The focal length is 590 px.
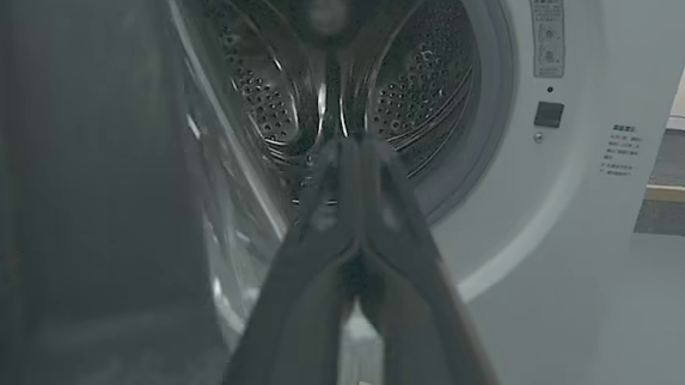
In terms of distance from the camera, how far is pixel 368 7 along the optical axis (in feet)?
2.57

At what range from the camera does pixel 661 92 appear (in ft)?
1.54

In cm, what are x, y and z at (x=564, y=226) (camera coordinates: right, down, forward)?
(19.8, 3.1, 53.3)

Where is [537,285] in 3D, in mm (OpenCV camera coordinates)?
(181, 86, 564)

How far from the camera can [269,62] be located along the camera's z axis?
831 mm

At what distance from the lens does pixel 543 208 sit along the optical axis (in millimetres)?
539

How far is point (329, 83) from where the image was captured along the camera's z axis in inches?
33.23

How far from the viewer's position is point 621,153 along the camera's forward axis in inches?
19.59

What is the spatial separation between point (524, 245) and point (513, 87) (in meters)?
0.15

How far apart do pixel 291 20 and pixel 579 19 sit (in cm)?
44.7

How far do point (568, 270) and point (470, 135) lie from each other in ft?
0.53

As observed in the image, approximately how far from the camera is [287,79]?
0.85m

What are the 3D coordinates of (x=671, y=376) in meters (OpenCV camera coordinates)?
(0.512, 0.285, 0.949)

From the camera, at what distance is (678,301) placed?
1113 millimetres

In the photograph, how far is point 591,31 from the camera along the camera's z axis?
1.487ft
